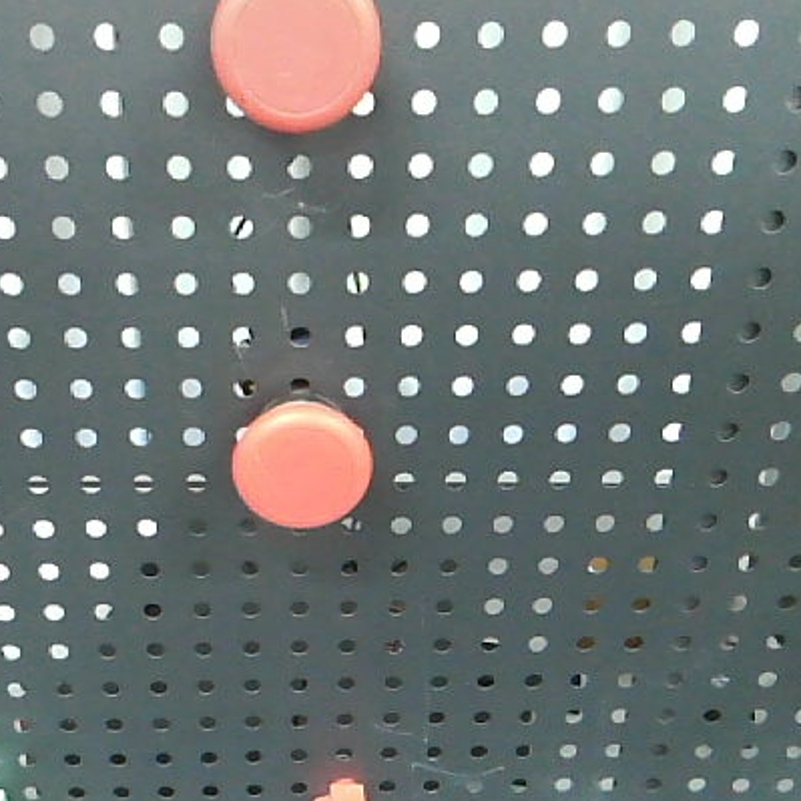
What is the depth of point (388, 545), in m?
0.309
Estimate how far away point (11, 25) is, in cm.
24.3
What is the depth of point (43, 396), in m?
0.285
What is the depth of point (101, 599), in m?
0.317
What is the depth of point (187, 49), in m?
0.246
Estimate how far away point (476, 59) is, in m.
0.248
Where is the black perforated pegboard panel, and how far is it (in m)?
(89, 480), 0.298 m
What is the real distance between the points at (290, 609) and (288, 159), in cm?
14.3
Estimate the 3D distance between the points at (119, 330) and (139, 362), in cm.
1.1
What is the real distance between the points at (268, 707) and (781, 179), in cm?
22.5
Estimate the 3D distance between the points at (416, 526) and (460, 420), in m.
0.038
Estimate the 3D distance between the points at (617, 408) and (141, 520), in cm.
14.7
